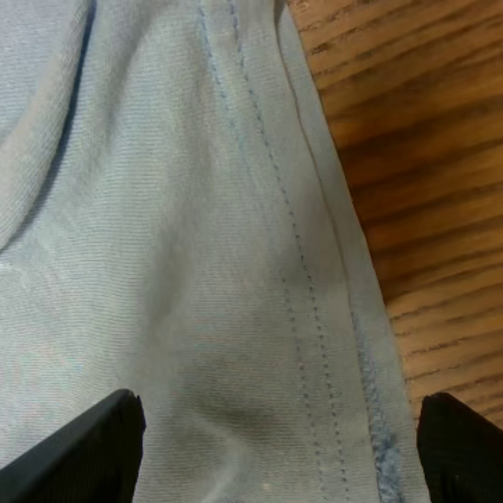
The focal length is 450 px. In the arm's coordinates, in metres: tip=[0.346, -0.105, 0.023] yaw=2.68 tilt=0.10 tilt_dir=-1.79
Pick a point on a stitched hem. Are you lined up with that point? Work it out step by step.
Stitched hem: pixel (315, 309)
Where the gripper would land: (282, 340)
Offset right in the image ≈ 0.009 m
Offset up in the image ≈ 0.010 m
Image right, in the arm's axes = (cos(yaw), sin(yaw)) = (cos(2.68), sin(2.68)) = (-0.895, 0.445)
Image up, in the arm's axes = (-sin(yaw), cos(yaw)) = (-0.445, -0.895)
Move = offset right × image right + offset up × image up = 0.009 × (-0.895, 0.445) + 0.010 × (-0.445, -0.895) = (-0.013, -0.005) m
Target = tip + move = (0.346, -0.105) + (-0.013, -0.005) = (0.333, -0.110) m
Distance to move = √((-0.013)² + (-0.005)²) = 0.014 m
Lined up (within 0.02 m)? 0.014 < 0.02, so yes
